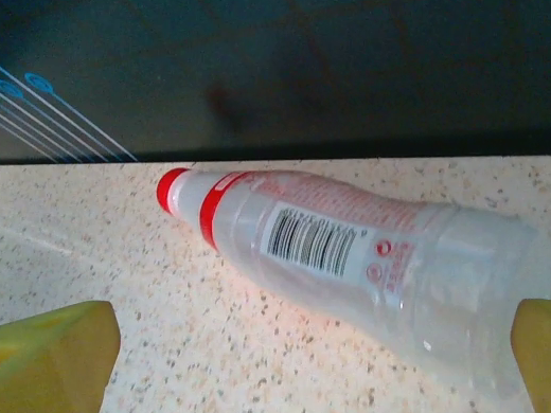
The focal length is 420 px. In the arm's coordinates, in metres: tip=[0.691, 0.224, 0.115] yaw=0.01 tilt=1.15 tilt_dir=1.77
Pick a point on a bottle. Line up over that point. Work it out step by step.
Bottle: pixel (360, 255)
Where the gripper would land: (410, 388)
Gap right in the image ≈ 0.003 m
Gap up in the image ≈ 0.029 m
Image right, in the arm's axes = (cos(yaw), sin(yaw)) = (cos(0.01), sin(0.01)) = (1.000, 0.010)
Image up, in the arm's axes = (-sin(yaw), cos(yaw)) = (-0.010, 1.000)
Move = gap right × image right + gap up × image up = 0.003 × (1.000, 0.010) + 0.029 × (-0.010, 1.000) = (0.003, 0.029) m
Goal = tip + move = (0.691, 0.224) + (0.003, 0.029) = (0.694, 0.253) m
Distance to move = √(0.003² + 0.029²) = 0.029 m
Lined up before moving (within 0.02 m)? 0.029 ≥ 0.02, so no
